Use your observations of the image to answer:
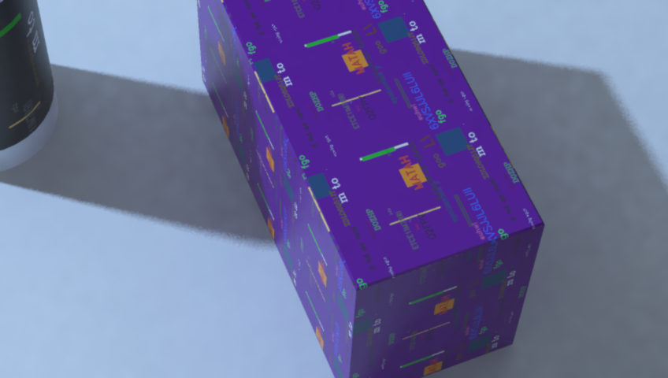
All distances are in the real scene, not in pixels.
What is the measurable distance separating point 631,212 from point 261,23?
0.18 metres

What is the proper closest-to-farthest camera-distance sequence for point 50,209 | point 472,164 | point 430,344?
point 472,164 → point 430,344 → point 50,209

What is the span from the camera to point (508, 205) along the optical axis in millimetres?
575

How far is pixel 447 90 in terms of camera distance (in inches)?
23.57

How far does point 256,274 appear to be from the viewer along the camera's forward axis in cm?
66.6

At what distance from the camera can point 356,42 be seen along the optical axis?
60.8 centimetres

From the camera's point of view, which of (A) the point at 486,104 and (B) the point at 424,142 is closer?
(B) the point at 424,142

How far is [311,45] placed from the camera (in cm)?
60.7

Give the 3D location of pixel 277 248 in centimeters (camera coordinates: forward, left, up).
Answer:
(67.0, 2.2, -2.4)

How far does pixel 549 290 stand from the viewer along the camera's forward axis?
66.6 cm

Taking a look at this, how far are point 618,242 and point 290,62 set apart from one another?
0.541 ft

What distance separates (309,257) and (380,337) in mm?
41

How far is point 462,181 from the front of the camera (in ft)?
1.90

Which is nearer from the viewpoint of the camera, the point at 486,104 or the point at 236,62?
the point at 236,62

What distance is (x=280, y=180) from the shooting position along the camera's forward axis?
621 mm

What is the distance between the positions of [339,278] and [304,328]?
82mm

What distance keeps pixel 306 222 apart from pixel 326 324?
0.153 ft

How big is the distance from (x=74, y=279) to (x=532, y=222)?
0.637 feet

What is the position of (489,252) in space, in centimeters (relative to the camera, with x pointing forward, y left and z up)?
(57.3, -5.3, -2.2)

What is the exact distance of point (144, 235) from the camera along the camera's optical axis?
0.67 metres

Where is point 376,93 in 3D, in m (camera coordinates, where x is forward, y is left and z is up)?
(0.597, -0.015, 0.034)

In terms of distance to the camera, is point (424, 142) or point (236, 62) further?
point (236, 62)

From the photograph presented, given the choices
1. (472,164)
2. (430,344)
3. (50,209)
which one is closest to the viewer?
(472,164)
